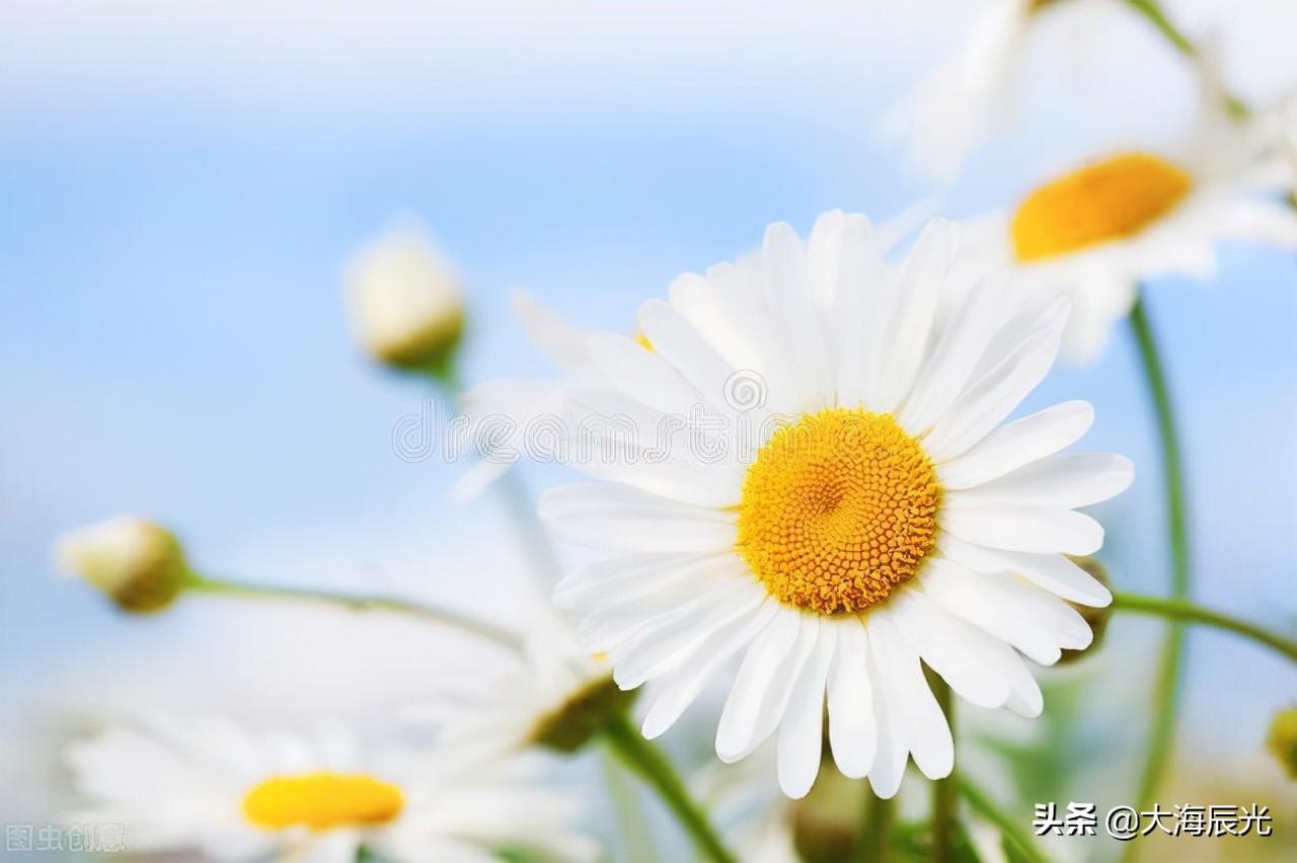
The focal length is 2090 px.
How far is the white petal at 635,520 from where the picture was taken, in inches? It's 5.5 in away.
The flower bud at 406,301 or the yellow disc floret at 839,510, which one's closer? The yellow disc floret, it seems.
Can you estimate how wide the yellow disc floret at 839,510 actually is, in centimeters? I'd estimate 1.4 cm.
